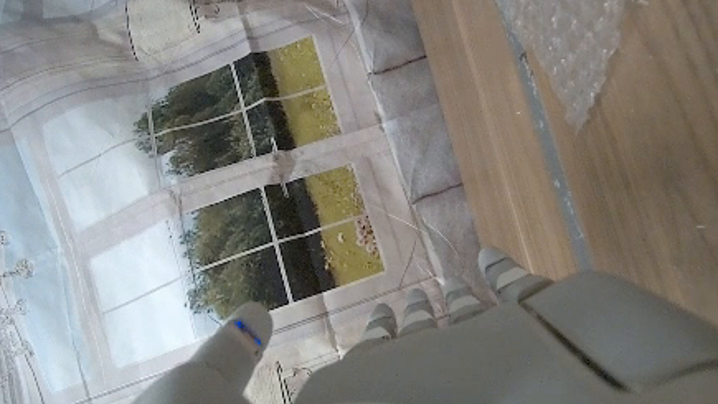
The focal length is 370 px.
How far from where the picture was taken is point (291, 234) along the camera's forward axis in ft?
1.572

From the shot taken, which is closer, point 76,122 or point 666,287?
point 666,287

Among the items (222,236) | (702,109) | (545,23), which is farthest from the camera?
(222,236)

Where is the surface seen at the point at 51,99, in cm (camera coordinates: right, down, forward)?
(-45.1, -13.6, 56.4)

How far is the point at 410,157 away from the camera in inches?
20.57

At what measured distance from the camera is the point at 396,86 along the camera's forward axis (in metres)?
0.548

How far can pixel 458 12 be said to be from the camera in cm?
37.4

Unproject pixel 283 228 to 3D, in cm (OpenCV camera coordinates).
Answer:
(-9.9, 3.3, 48.1)

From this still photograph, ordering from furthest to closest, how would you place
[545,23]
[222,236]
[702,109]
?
1. [222,236]
2. [545,23]
3. [702,109]

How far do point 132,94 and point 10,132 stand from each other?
0.194 m

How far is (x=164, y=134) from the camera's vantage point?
53.1 centimetres

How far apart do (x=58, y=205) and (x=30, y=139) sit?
10.3 cm

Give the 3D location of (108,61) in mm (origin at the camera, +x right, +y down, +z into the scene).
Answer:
(-380, -193, 586)

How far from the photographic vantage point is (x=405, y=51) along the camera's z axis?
56.0 cm

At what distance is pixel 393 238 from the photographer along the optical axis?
1.612 feet

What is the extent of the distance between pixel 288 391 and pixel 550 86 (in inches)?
15.86

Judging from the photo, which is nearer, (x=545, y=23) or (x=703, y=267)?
(x=703, y=267)

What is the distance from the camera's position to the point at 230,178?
1.649 feet

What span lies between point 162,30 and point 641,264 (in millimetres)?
669

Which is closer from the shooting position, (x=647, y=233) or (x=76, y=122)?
(x=647, y=233)

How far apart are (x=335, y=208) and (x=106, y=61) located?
416mm

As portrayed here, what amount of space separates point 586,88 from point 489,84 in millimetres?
150

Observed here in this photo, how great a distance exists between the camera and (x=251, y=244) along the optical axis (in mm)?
474
